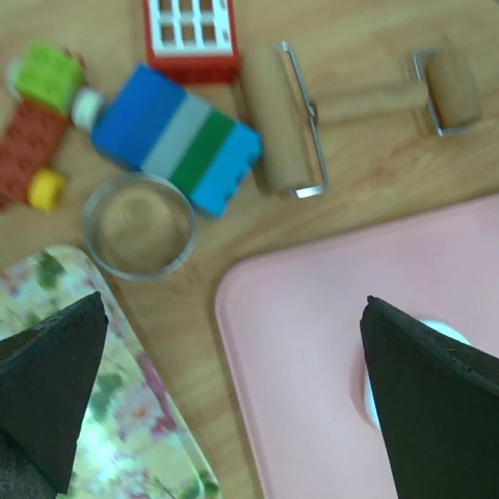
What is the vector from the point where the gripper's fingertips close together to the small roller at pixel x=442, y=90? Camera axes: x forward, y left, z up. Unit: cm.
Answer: (19.7, -16.0, 14.3)
